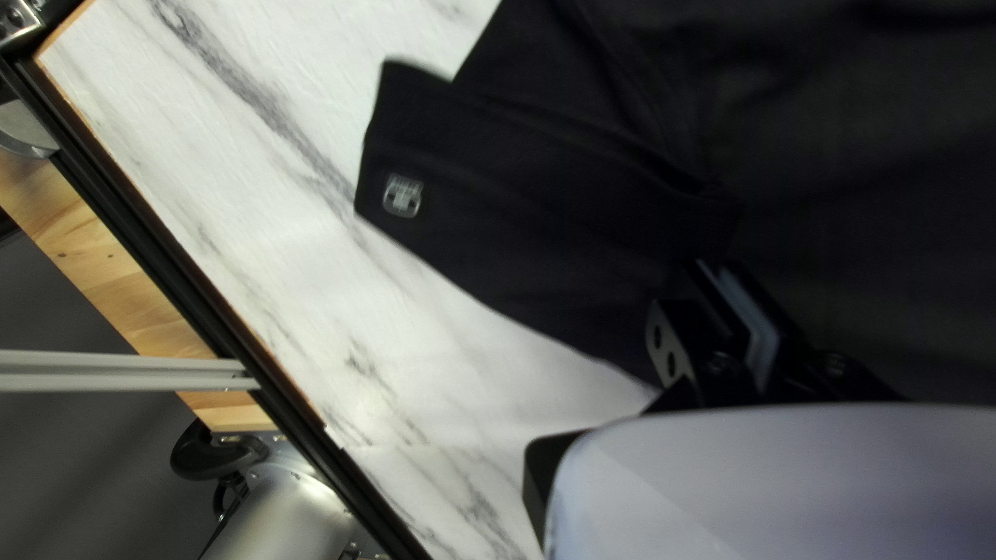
- Does the badge measure less than 1.1 inches from side to side?
(1) Yes (2) No
- 1
- Let me know the depth of the badge.
(1) 19.8 inches (2) 9.6 inches
- 2
